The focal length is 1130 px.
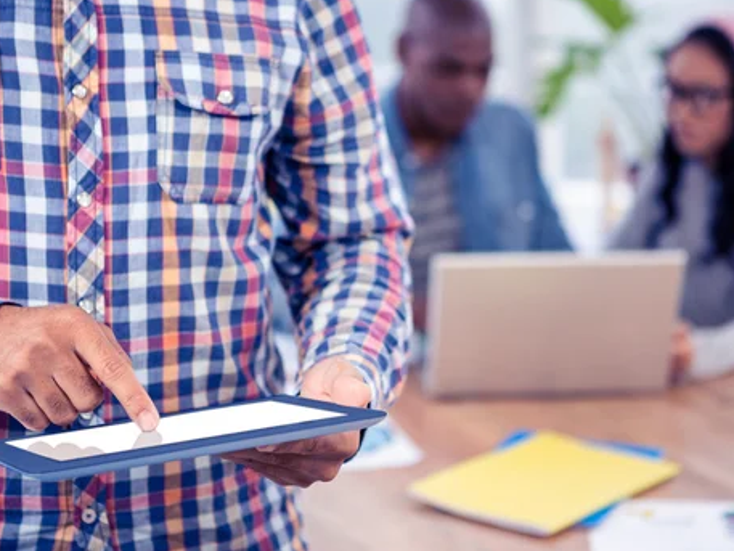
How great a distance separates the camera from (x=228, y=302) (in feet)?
3.42

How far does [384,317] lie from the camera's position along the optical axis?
1093mm

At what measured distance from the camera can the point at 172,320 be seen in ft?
3.33

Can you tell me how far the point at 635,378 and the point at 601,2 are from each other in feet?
6.65

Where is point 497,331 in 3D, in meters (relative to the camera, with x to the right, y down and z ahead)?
(0.23, 0.10, 2.02)

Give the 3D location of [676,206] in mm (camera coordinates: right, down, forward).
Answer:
(804, -179, 2911)

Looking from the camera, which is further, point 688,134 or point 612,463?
point 688,134

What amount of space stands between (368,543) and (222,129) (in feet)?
2.29

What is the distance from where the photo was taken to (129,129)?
997 mm

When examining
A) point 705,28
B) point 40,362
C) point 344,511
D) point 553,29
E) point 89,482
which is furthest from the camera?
point 553,29

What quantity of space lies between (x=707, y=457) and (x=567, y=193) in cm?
279

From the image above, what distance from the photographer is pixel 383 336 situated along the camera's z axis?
42.4 inches

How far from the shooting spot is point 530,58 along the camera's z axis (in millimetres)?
4370

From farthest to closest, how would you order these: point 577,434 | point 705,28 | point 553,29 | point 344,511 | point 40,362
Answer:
1. point 553,29
2. point 705,28
3. point 577,434
4. point 344,511
5. point 40,362

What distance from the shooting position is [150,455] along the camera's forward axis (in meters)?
0.77

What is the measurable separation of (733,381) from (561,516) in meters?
0.83

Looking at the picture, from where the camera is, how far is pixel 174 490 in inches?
41.2

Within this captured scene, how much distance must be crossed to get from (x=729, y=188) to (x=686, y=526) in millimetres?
1407

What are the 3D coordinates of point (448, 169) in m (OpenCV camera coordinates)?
(0.22, -0.28, 2.96)

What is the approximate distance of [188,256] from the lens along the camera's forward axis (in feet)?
3.31

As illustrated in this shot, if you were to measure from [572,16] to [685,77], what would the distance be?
1.77 metres

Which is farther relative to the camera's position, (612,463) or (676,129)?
(676,129)

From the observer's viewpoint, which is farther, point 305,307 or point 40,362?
point 305,307
